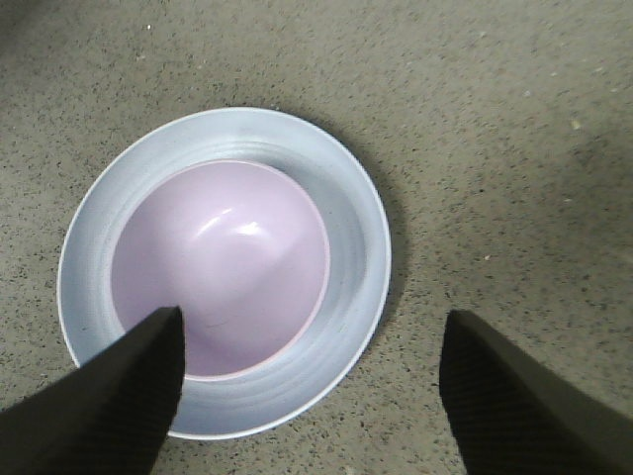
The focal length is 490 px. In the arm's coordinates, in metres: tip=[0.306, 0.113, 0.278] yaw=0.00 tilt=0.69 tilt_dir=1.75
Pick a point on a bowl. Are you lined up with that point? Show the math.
Bowl: pixel (225, 242)
Going straight down, the gripper lands at: (355, 362)
Error right in the image: about -0.092 m
Error up in the image: about 0.080 m
Image right, in the arm's axes = (cos(yaw), sin(yaw)) = (cos(0.00), sin(0.00)) = (1.000, 0.000)
Image up, in the arm's axes = (-sin(yaw), cos(yaw)) = (0.000, 1.000)
Move = error right * image right + error up * image up = -0.092 * (1.000, 0.000) + 0.080 * (0.000, 1.000) = (-0.092, 0.080) m
Goal = tip + move = (0.306, 0.113) + (-0.092, 0.080) = (0.214, 0.193) m
Distance to move = sqrt((-0.092)^2 + 0.080^2) = 0.122 m
Lined up (within 0.02 m)? 0.122 >= 0.02, so no
